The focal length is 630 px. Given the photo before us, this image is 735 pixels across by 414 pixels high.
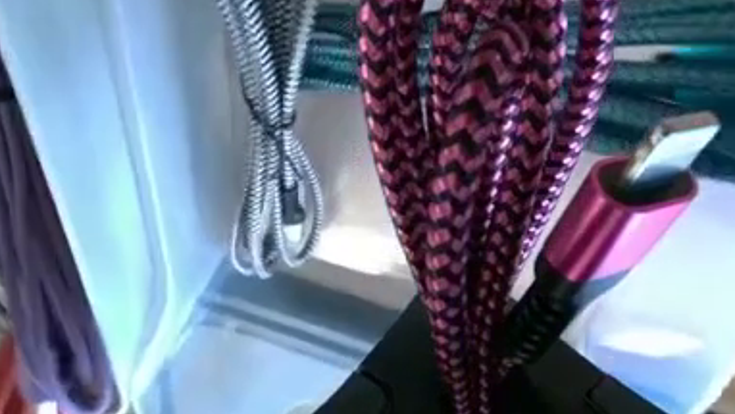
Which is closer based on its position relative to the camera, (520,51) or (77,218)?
(520,51)

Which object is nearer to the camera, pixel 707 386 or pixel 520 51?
pixel 520 51

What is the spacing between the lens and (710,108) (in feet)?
0.256

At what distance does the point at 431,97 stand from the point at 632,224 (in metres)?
0.027

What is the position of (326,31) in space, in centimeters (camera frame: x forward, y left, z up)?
(14.3, 0.9, 4.0)

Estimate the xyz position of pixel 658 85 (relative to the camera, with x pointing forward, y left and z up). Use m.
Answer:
(0.082, -0.040, 0.017)

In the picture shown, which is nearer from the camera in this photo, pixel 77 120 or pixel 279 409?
pixel 77 120

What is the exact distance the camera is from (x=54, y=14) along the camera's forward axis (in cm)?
12.9

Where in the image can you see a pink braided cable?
[476,170]

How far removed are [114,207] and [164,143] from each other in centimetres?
2.2

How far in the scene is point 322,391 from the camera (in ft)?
0.727

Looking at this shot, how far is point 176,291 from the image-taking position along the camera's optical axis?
204 millimetres

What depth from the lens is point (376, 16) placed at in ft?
0.223

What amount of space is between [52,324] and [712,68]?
17.4cm

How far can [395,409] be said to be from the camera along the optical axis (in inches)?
2.51

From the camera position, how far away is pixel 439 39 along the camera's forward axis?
0.070 metres

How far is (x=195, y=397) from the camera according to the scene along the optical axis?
21.3cm

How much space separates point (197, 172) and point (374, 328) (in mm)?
93
